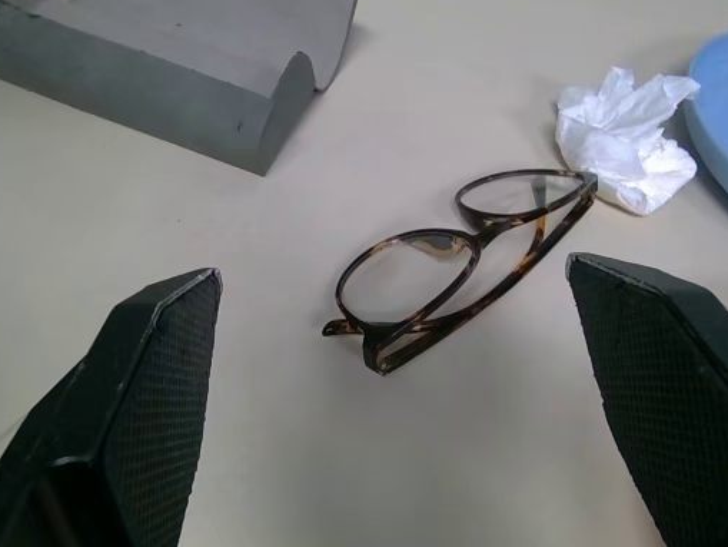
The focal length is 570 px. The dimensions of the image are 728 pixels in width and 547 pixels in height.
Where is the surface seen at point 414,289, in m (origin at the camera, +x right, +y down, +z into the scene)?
(0.019, 0.006, 0.221)

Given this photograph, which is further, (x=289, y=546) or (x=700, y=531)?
(x=289, y=546)

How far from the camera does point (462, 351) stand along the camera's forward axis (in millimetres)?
209

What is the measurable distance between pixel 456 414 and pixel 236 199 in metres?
0.12

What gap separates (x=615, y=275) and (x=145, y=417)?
6.9cm

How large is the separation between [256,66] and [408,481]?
209 mm

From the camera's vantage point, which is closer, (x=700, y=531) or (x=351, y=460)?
(x=700, y=531)

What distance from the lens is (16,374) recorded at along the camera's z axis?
0.18 metres

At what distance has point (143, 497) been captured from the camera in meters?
0.07

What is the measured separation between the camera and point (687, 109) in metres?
0.27

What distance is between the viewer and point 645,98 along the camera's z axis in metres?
0.26

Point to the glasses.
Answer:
(461, 268)

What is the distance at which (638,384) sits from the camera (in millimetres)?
82

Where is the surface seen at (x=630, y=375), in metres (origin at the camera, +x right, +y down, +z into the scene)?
(0.038, 0.015, 0.084)

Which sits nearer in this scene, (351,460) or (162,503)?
(162,503)

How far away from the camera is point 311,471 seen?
0.578 feet

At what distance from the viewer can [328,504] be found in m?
0.17

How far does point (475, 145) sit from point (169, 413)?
0.23m
